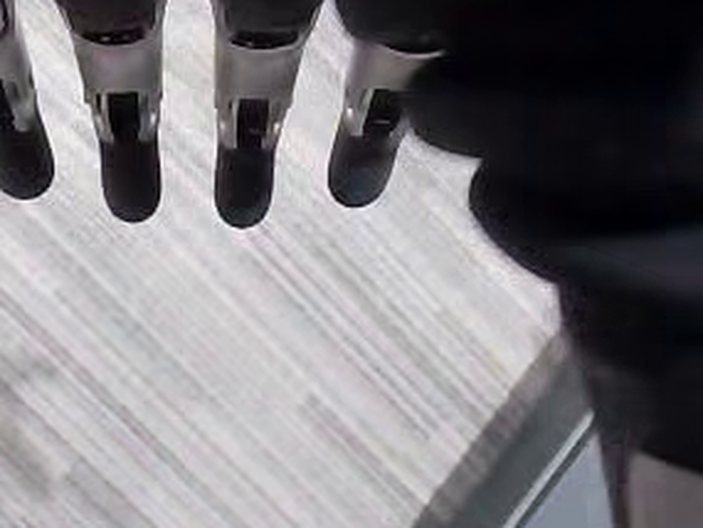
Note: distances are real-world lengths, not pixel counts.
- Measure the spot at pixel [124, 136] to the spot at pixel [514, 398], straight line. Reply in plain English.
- Estimated: 56.5 cm.
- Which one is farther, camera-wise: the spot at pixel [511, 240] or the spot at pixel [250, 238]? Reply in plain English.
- The spot at pixel [250, 238] is farther.
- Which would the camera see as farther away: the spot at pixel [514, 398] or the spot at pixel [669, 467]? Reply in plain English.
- The spot at pixel [514, 398], I'd say.
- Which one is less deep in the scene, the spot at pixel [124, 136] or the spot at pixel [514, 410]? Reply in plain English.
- The spot at pixel [124, 136], it seems.
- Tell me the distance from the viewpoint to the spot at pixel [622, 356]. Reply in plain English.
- Estimated at 7.0 cm.
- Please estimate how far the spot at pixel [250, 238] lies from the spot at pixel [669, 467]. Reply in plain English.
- Best guess: 54.8 cm.
